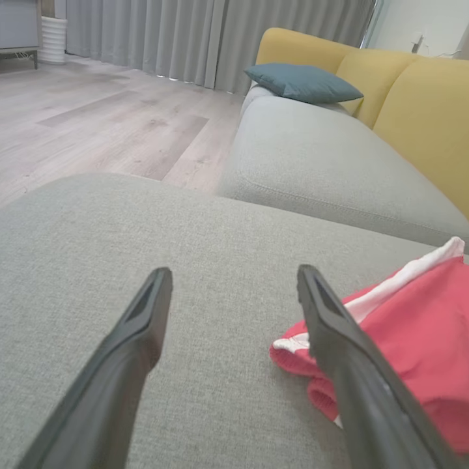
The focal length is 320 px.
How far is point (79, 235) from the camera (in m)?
0.31
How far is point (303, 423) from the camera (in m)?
0.20
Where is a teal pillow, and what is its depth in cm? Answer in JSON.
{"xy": [303, 83], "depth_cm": 153.2}
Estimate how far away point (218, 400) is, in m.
0.20
